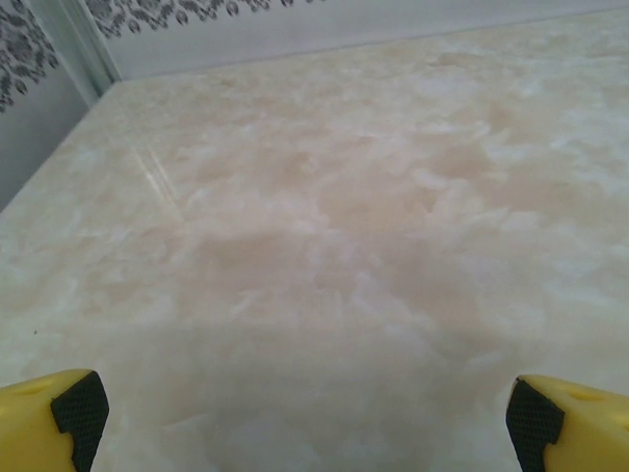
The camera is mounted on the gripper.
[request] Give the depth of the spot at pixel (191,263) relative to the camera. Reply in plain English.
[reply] Close to 24.2 cm.
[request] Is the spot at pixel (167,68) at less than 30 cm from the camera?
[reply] no
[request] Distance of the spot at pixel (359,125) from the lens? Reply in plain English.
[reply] The depth is 31.4 cm.
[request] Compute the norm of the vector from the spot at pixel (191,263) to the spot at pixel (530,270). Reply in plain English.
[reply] Straight line: 18.3 cm.
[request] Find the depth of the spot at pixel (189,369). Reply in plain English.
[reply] The spot at pixel (189,369) sits about 19.3 cm away.
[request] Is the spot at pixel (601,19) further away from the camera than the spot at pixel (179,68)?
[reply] no
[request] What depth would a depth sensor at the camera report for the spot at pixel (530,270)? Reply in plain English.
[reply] Roughly 19.9 cm.
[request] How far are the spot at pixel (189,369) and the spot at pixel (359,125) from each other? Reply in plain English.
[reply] Roughly 21.3 cm in a straight line.
